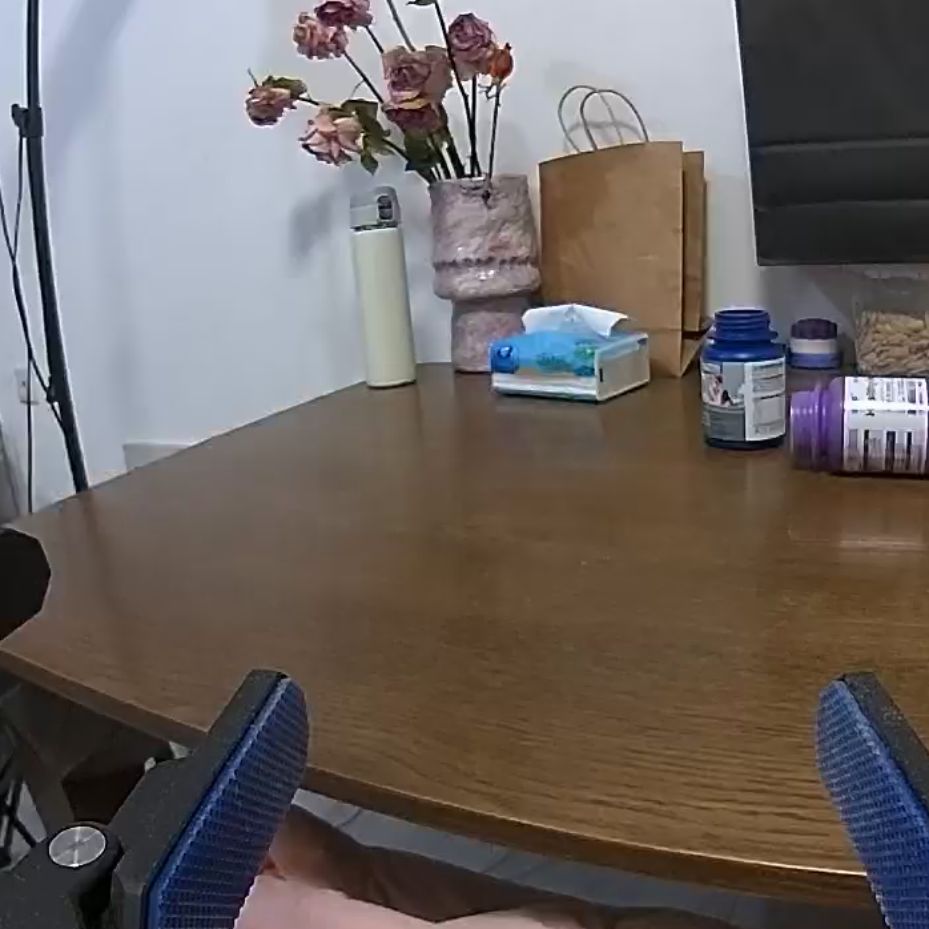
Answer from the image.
Input: will need to grip the blue bottle, how wide is it
Tell me briefly.
Output: Looks like 6.2 cm.
Input: What distance separates the blue bottle at pixel 740,362 from the brown paper bag at pixel 622,212? Tell me briefly.
Output: Best guess: 39.3 cm.
Input: How far away does the white label at pixel 888,410 sit from the point where this was shot? Tell me briefly.
Output: 48.9 cm.
